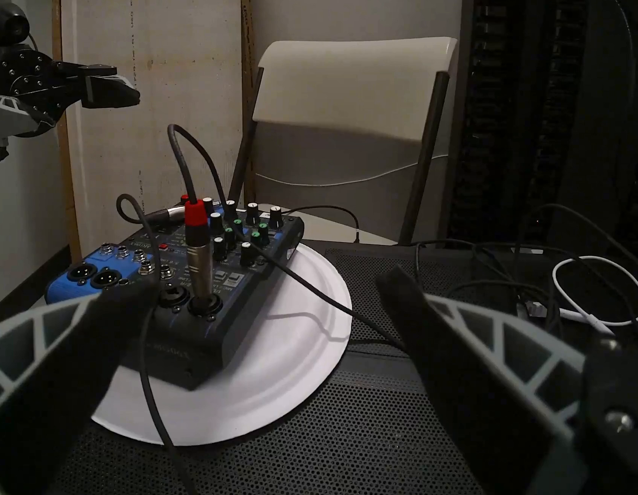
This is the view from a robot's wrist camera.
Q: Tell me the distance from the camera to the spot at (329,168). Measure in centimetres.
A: 121.9
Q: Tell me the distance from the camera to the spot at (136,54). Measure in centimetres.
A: 93.8
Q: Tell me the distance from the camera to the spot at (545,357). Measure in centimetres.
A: 7.5
